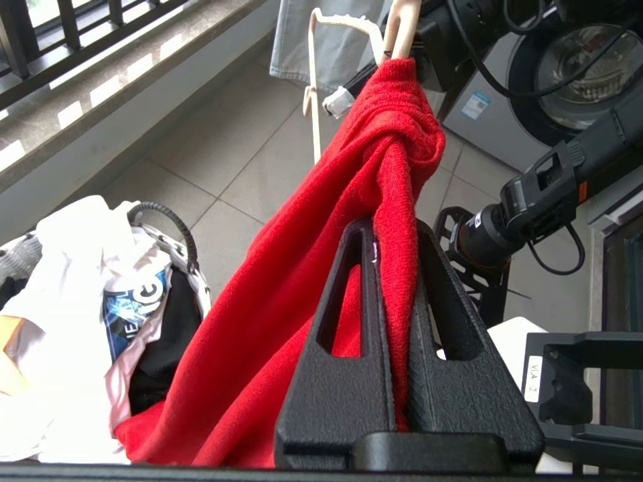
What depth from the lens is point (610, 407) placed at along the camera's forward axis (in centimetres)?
117.9

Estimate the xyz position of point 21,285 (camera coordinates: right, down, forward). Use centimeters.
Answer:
(-46.7, 7.0, 70.4)

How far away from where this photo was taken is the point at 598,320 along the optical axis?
1.368 metres

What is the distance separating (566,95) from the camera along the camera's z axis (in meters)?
1.378

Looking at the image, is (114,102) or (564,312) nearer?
(114,102)

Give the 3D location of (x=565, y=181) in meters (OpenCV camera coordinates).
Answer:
(0.305, -0.074, 0.522)

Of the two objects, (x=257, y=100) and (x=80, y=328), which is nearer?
(x=80, y=328)

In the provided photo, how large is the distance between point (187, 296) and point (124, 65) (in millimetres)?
632

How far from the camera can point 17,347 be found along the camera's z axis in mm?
631

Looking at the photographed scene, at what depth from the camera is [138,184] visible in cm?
117.9

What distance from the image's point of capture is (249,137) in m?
1.394

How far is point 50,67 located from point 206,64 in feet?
1.593

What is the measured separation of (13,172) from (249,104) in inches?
31.25

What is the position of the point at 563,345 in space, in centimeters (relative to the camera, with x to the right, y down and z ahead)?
(20.2, 8.7, 34.8)

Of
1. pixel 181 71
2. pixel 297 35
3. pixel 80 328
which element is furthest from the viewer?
pixel 181 71

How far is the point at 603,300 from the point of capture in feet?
4.607

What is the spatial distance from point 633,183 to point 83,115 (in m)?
1.667

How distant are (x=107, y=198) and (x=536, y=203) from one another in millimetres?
1000

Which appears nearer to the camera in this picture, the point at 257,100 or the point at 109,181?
the point at 109,181

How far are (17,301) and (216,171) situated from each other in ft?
2.360

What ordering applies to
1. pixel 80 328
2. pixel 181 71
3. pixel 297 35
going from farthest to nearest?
pixel 181 71 → pixel 297 35 → pixel 80 328

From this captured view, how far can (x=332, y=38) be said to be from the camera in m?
0.880

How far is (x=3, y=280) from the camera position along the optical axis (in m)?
0.692
